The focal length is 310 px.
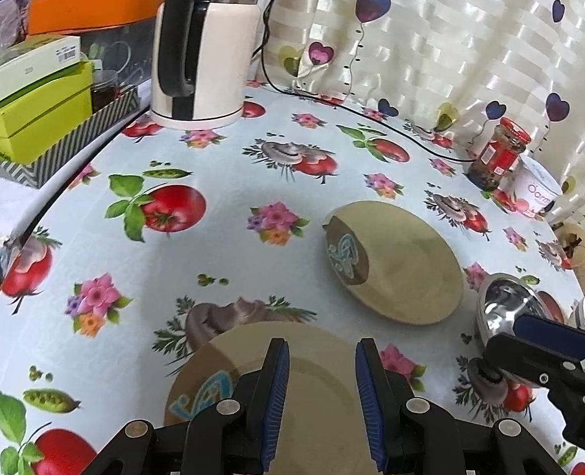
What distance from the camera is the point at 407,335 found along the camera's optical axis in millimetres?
243

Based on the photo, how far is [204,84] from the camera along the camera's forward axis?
34.7 centimetres

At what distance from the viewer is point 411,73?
0.472 metres

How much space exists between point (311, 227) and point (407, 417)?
248 mm

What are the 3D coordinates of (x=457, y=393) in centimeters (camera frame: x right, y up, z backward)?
(14.1, -13.2, -21.1)

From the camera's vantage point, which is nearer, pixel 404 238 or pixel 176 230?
pixel 176 230

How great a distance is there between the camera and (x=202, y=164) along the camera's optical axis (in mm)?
341

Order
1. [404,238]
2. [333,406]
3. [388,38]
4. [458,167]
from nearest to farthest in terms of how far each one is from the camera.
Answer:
1. [333,406]
2. [404,238]
3. [388,38]
4. [458,167]

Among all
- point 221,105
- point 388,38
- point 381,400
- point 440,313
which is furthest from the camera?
point 388,38

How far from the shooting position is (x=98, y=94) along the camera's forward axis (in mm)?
359

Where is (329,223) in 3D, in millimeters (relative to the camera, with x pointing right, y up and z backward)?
(34, 14, -287)

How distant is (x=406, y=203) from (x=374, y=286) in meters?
0.162

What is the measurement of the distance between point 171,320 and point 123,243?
3.60 inches

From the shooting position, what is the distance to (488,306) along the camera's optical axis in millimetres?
256

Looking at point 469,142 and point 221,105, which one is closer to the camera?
point 221,105

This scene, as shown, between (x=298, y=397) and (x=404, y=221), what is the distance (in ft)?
0.732

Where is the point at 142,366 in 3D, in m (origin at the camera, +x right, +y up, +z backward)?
(-0.108, -0.087, -0.184)

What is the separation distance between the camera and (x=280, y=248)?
11.03 inches

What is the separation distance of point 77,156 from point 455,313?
0.489 m

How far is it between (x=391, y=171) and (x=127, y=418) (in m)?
0.427

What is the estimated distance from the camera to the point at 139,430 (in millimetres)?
61

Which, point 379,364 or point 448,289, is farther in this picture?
point 448,289

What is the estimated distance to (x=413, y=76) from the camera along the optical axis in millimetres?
478
